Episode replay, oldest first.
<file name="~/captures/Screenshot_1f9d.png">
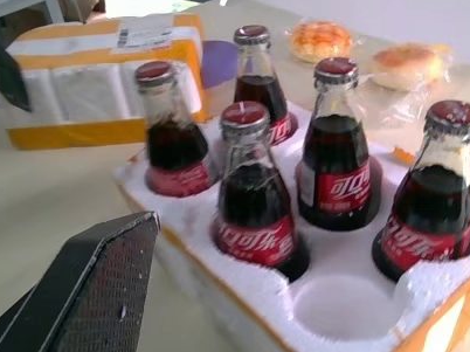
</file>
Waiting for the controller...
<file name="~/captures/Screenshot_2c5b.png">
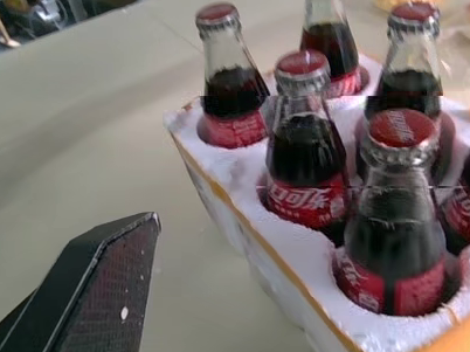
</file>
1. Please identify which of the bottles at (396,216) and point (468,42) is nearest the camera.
It's the bottles at (396,216).
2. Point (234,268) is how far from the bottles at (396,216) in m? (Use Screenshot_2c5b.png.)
My estimate is 0.193 m.
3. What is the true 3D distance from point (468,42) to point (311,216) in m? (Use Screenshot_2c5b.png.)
Around 0.388 m, point to point.
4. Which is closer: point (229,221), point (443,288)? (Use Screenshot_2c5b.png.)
Point (443,288) is closer to the camera.
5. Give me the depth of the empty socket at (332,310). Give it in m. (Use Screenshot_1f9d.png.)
I'd estimate 0.266 m.
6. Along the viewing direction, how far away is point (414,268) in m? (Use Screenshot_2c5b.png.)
The depth is 0.199 m.
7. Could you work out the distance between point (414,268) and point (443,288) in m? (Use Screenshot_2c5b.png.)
Just about 0.030 m.
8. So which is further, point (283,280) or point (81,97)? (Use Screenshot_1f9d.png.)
The farther one is point (81,97).
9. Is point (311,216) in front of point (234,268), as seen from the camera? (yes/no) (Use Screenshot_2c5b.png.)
yes
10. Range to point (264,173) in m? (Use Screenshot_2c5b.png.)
It's roughly 0.298 m from the lens.
